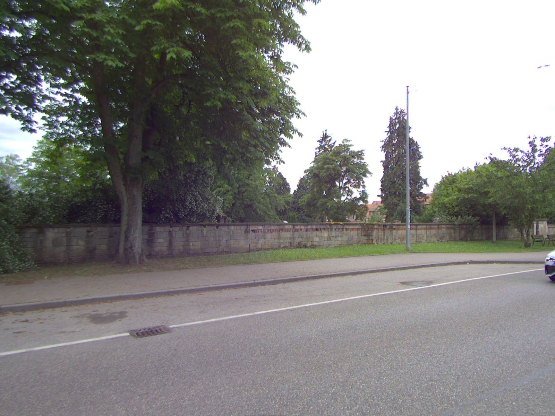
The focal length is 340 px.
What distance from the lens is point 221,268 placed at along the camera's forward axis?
10.6 m

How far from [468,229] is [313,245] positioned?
1613 cm

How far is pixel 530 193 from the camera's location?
1929 centimetres

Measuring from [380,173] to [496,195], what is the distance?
1419 inches

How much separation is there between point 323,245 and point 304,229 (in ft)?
4.14

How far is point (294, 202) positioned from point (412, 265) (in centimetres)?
5763

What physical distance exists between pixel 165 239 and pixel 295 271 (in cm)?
621

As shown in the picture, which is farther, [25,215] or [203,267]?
[25,215]

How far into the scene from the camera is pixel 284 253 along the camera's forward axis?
46.2 ft

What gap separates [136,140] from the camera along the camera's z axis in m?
11.8

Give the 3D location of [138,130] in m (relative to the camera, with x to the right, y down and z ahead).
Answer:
(-4.88, -2.63, 12.00)

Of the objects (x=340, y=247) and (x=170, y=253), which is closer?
(x=170, y=253)

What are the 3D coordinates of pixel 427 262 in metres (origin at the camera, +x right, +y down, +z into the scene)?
(5.75, 2.01, 13.14)

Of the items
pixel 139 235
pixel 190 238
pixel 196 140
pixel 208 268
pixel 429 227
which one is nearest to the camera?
pixel 208 268

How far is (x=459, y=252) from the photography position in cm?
1605

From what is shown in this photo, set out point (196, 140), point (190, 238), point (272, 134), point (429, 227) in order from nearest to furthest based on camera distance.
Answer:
1. point (272, 134)
2. point (190, 238)
3. point (196, 140)
4. point (429, 227)

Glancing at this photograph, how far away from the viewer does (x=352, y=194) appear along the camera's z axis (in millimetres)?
60688

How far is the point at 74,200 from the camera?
42.9ft

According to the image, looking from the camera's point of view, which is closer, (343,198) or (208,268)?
(208,268)

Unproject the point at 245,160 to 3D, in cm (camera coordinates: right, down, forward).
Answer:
(-113, -157, 1181)

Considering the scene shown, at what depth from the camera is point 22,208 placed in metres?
11.9

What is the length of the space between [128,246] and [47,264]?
2622mm

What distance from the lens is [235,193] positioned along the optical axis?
121ft
